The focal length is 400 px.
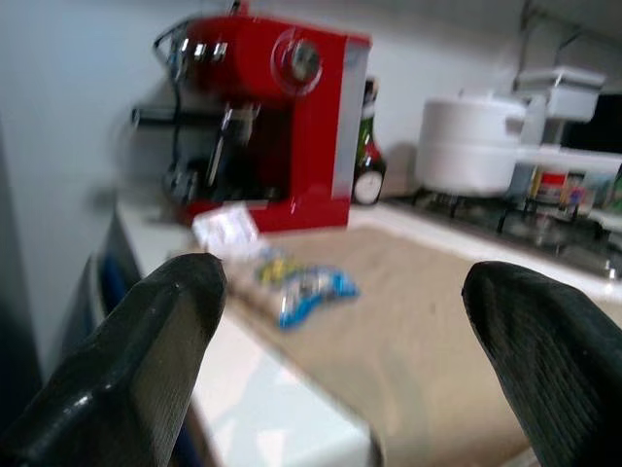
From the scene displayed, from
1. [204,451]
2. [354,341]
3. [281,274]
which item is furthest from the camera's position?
[281,274]

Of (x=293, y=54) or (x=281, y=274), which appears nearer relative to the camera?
(x=281, y=274)

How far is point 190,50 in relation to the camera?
0.51m

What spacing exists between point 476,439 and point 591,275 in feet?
1.16

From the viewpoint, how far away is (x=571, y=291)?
0.244 ft

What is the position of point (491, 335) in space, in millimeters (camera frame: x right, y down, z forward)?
(42, 24, 90)

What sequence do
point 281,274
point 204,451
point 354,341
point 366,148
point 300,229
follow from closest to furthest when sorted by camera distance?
point 204,451 → point 354,341 → point 281,274 → point 300,229 → point 366,148

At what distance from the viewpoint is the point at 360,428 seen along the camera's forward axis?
231 millimetres

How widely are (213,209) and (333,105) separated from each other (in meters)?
0.23

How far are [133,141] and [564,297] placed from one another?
2.384ft

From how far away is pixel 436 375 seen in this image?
0.28m

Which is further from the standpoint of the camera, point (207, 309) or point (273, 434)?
point (273, 434)

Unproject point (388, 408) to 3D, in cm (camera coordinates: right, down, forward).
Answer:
(4.8, 11.0, 24.6)

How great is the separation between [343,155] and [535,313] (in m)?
0.56

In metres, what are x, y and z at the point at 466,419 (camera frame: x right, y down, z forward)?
(0.103, 0.124, 0.258)

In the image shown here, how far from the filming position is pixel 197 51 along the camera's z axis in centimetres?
50.2

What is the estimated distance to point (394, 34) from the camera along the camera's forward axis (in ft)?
2.82

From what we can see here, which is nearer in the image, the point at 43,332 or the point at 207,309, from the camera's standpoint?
the point at 207,309

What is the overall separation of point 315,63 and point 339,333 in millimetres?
373

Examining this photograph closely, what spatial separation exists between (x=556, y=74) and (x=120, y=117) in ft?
3.49

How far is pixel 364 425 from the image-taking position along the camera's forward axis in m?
0.23

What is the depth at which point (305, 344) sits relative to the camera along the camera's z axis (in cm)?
30.4

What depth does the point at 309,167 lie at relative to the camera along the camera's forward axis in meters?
0.58
